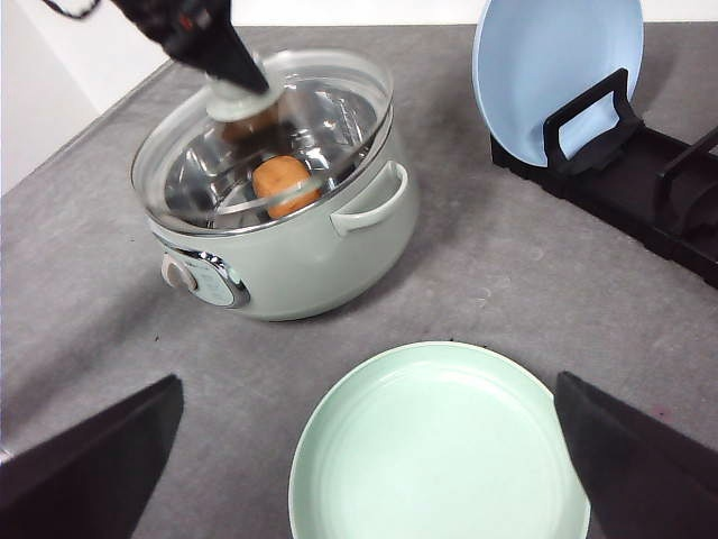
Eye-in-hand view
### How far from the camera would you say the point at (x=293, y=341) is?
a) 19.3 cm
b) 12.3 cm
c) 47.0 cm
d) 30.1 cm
c

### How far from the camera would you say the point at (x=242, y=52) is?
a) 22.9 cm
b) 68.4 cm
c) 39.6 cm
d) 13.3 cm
c

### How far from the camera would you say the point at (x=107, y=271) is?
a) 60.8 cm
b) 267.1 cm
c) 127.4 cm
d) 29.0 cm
a

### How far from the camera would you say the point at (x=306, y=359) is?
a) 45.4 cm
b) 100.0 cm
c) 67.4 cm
a

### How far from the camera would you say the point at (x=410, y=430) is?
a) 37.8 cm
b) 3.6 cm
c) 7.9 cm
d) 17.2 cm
a

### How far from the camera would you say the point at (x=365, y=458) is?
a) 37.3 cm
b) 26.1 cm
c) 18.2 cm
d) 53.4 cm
a

